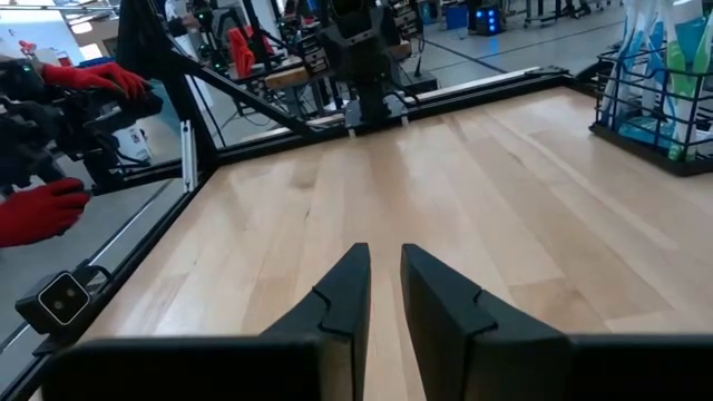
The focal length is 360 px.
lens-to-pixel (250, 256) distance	16.9 inches.
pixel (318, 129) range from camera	29.1 inches.
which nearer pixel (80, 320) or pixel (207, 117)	Pixel (80, 320).
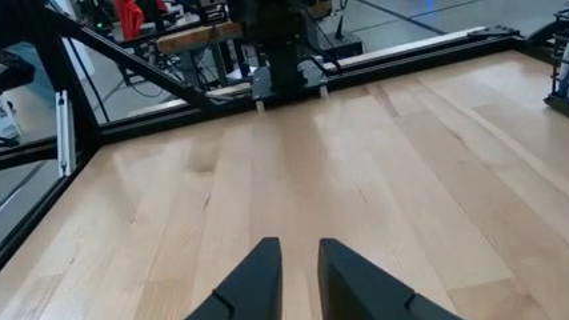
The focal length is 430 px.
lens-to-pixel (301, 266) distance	13.8 inches.
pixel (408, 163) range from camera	18.3 inches.
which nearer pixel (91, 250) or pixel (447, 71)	Pixel (91, 250).
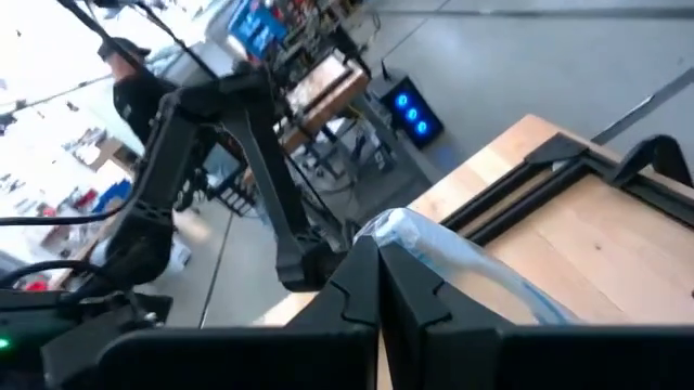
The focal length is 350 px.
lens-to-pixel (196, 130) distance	16.0 inches.
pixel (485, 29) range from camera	123.1 inches.
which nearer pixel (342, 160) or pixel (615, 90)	Pixel (615, 90).
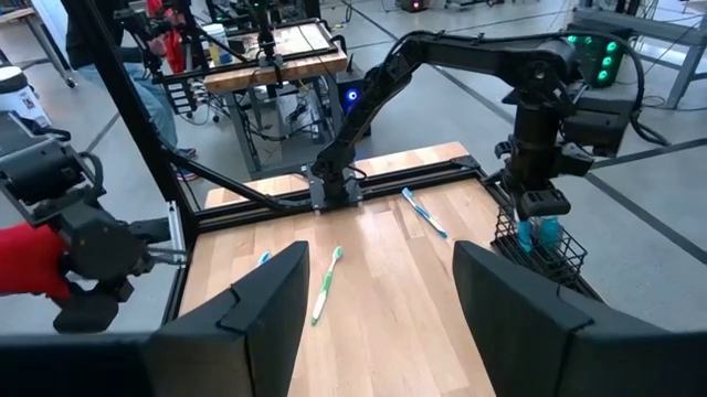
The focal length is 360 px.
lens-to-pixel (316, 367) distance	22.3 inches.
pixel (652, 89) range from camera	121.0 inches.
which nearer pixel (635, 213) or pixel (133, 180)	Pixel (635, 213).
